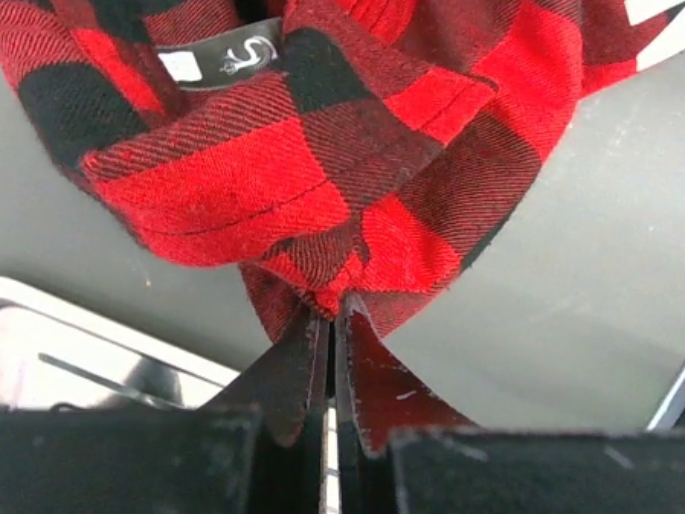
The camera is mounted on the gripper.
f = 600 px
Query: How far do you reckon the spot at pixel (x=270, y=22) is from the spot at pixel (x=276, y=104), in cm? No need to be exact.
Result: 5 centimeters
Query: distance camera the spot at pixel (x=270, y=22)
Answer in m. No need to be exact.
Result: 0.16 meters
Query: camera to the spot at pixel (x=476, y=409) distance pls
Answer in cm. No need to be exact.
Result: 30 centimeters
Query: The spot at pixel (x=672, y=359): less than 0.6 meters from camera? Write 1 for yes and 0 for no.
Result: 1
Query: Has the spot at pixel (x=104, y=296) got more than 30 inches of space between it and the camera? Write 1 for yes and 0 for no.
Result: 0
